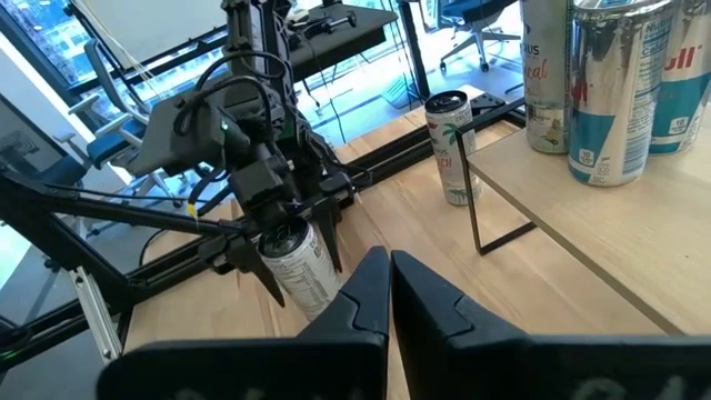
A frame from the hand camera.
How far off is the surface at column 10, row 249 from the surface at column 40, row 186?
around 3208 millimeters
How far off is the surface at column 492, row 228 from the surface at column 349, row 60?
around 3297 millimeters
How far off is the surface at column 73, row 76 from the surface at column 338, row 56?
around 3121 millimeters
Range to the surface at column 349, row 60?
around 3459 millimeters
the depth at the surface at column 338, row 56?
around 926 millimeters
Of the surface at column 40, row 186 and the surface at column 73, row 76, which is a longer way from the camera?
the surface at column 73, row 76
